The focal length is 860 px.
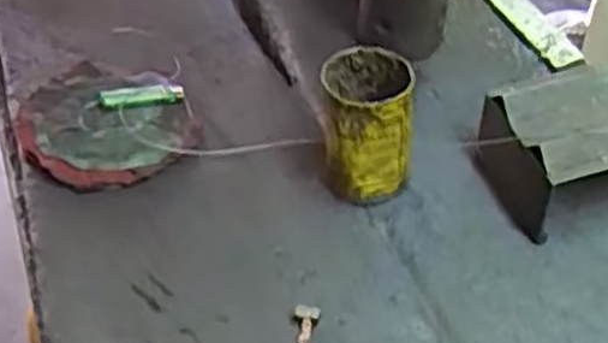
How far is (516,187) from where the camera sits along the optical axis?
2.379 ft

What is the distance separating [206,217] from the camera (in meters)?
0.752

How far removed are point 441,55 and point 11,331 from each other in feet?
3.692

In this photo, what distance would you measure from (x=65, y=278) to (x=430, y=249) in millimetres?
308

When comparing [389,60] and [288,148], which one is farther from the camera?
[288,148]

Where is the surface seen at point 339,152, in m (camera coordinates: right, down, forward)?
(0.030, -0.016, 0.721)

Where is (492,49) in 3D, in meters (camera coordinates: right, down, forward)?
(0.200, -0.129, 0.916)

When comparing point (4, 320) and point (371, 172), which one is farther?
point (4, 320)

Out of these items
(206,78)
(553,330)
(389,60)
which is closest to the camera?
(553,330)

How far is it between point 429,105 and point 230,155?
19.9 cm

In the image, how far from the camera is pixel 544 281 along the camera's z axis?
0.695 m

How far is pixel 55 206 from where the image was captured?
0.769 m

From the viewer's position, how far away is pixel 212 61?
930mm

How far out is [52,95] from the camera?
84.9 centimetres

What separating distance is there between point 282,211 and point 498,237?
186mm

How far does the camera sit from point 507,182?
0.746 m

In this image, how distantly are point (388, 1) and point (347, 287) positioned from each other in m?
0.329

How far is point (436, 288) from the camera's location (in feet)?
2.291

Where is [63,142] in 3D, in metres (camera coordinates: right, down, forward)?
(-0.222, -0.026, 0.798)

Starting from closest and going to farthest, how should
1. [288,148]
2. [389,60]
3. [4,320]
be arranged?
[389,60] → [288,148] → [4,320]

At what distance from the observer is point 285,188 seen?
30.07 inches

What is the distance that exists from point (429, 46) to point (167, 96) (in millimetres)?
277

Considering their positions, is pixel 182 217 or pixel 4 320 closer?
pixel 182 217
